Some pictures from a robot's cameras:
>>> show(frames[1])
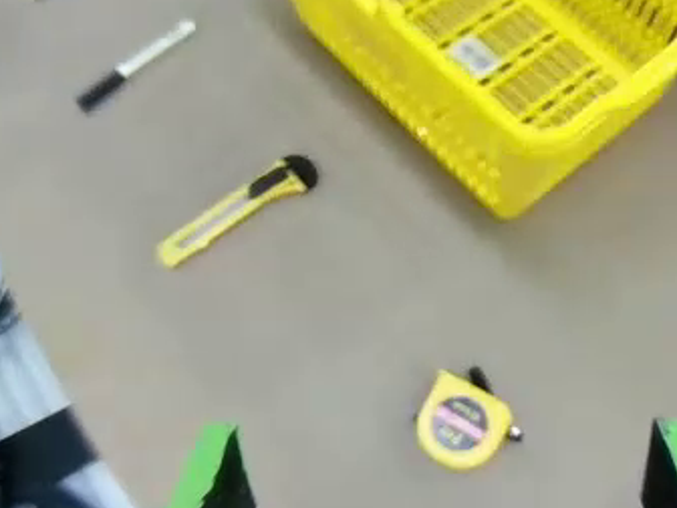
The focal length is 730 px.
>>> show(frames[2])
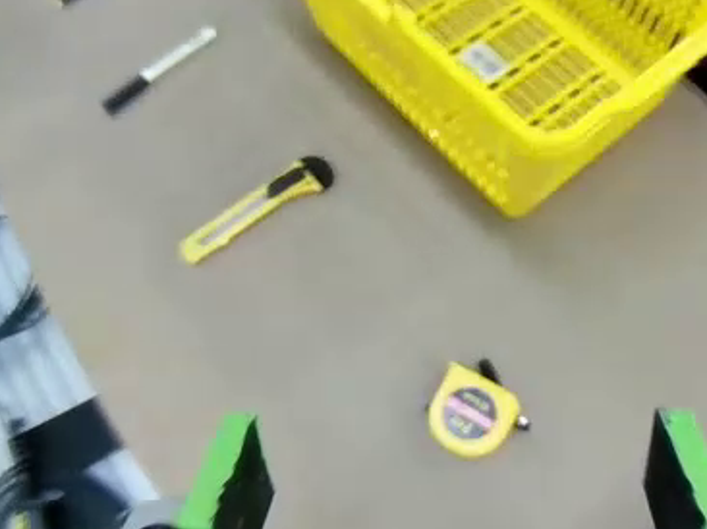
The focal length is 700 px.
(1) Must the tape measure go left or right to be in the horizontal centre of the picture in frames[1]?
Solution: left
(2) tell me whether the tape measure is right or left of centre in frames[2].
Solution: right
